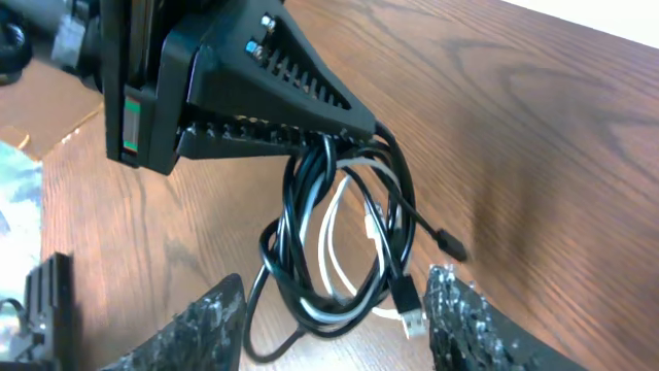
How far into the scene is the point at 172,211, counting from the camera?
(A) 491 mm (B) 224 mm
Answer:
A
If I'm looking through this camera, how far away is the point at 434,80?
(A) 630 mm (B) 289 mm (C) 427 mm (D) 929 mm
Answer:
C
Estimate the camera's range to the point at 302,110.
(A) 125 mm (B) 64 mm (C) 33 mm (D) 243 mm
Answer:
A
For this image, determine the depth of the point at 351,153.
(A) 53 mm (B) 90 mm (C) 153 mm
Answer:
C
